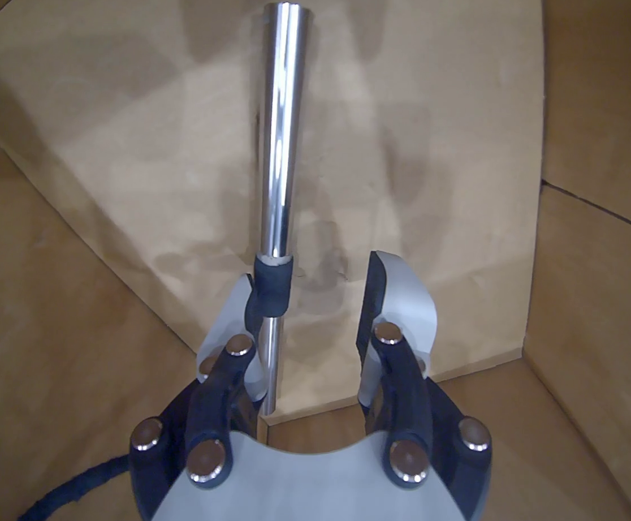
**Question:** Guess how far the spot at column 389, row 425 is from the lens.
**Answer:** 6.4 centimetres

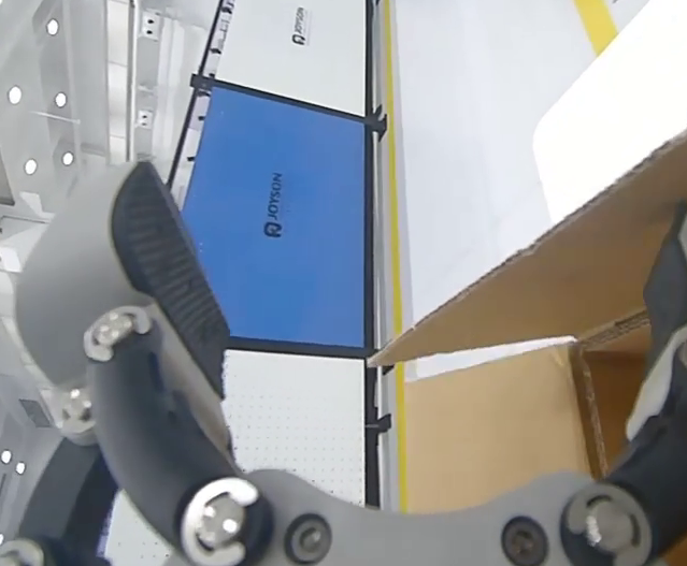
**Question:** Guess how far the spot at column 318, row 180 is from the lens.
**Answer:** 285.9 centimetres

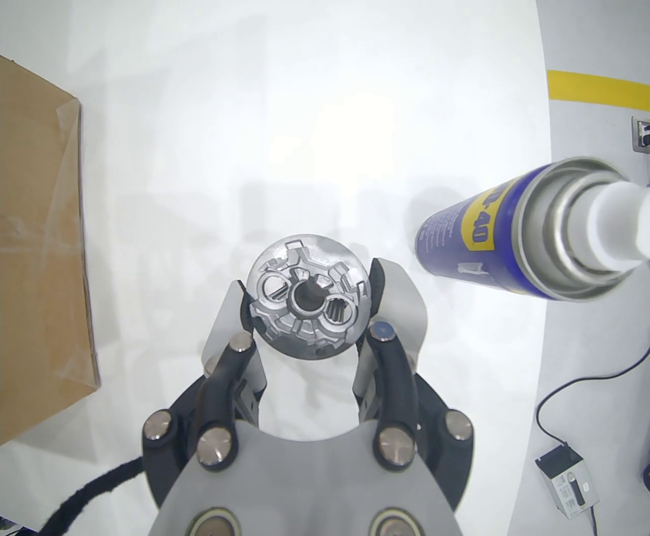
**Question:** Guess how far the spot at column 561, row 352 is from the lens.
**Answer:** 69.1 centimetres

